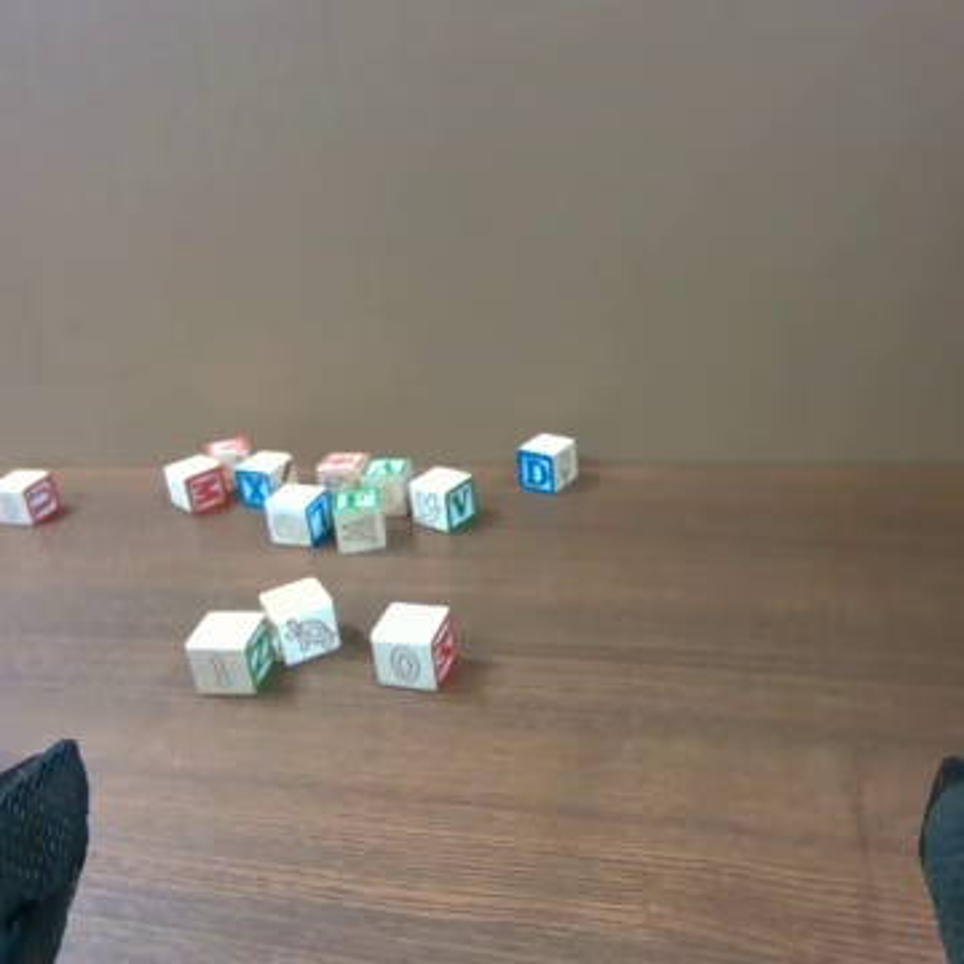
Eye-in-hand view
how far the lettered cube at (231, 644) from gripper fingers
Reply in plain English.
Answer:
About 0.346 m from the lettered cube at (231, 644).
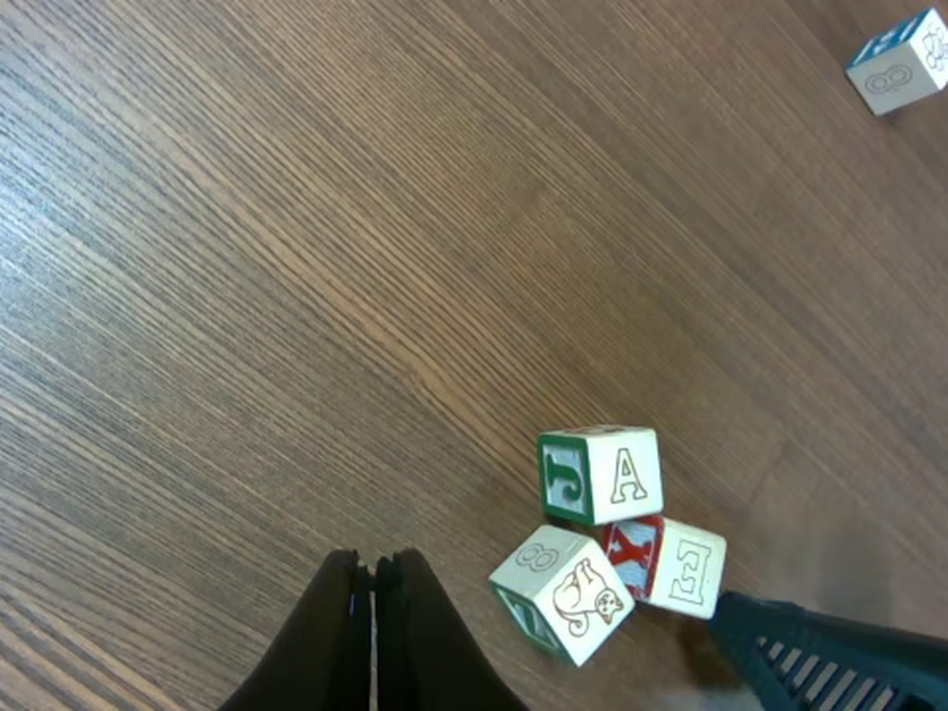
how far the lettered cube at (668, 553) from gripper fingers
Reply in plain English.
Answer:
About 0.166 m from the lettered cube at (668, 553).
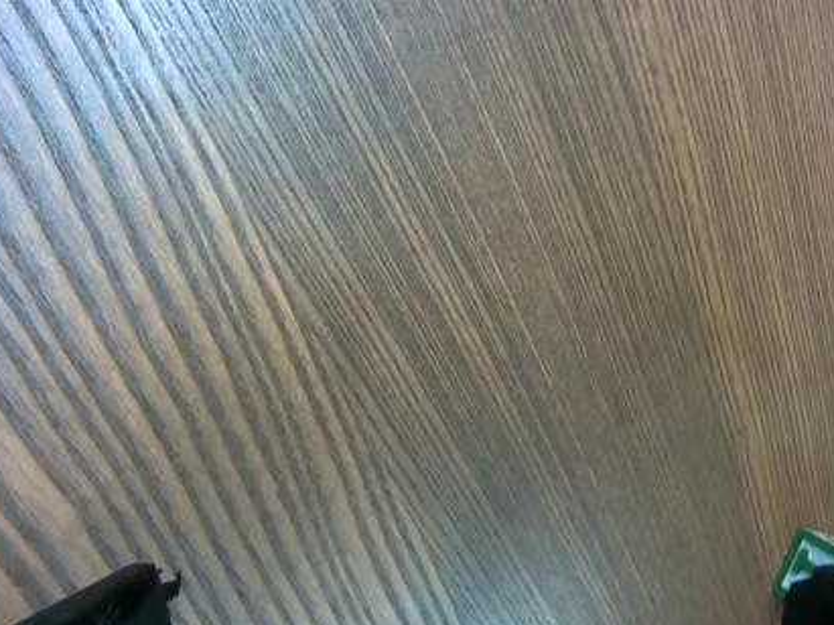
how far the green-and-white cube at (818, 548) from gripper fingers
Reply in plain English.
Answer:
About 0.222 m from the green-and-white cube at (818, 548).
